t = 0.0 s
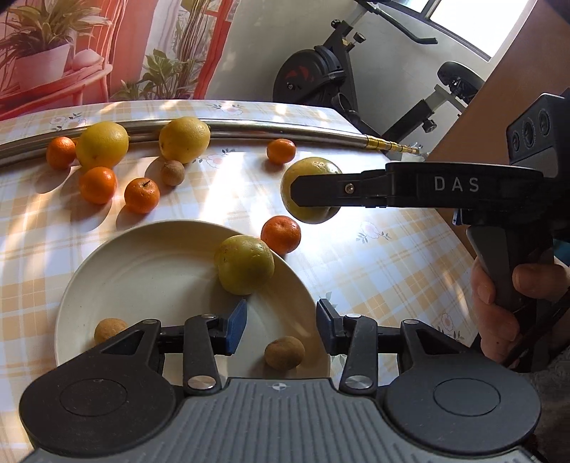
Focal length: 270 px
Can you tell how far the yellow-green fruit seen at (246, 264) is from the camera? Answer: 0.188m
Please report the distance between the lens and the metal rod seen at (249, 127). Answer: 0.352m
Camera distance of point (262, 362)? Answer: 0.186m
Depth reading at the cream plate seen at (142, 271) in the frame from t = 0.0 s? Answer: 0.189m
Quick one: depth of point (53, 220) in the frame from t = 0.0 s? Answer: 0.181m
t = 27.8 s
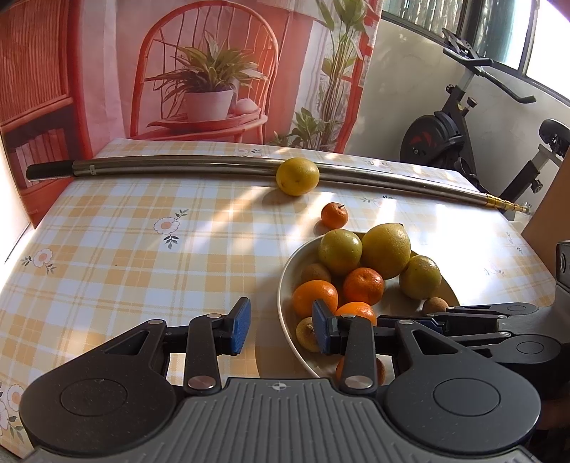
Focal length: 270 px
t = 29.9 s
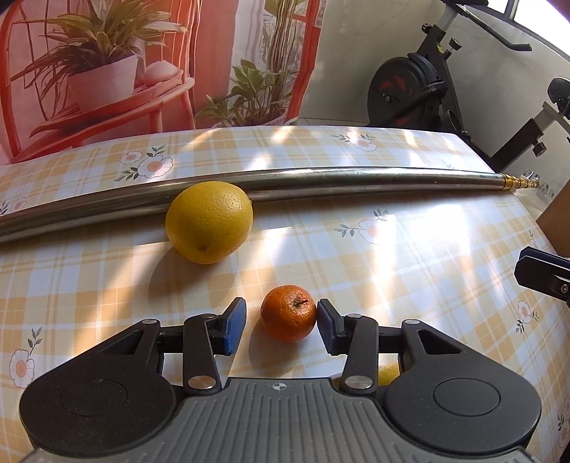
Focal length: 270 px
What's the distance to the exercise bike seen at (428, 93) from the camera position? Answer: 0.824m
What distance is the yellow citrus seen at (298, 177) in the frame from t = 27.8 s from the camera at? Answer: 0.347m
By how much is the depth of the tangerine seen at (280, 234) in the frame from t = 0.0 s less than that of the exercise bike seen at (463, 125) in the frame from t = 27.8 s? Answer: 0.704m
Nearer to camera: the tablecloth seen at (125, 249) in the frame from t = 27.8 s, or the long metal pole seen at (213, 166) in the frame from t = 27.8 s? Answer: the tablecloth
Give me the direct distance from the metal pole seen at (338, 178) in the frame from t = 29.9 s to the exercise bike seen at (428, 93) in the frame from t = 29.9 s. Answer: 0.960m
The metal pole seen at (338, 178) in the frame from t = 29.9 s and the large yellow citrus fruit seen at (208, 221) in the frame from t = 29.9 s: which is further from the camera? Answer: the metal pole
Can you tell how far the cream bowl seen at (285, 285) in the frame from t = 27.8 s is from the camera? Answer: 0.228m
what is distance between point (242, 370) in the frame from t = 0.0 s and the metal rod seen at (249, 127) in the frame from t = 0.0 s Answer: 0.309m
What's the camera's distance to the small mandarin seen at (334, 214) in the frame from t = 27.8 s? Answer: 0.322m
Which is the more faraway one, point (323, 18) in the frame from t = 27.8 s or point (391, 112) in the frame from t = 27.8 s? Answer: point (391, 112) in the frame from t = 27.8 s
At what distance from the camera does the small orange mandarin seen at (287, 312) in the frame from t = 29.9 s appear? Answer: 0.148m
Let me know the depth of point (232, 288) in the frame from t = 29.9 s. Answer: 0.182m
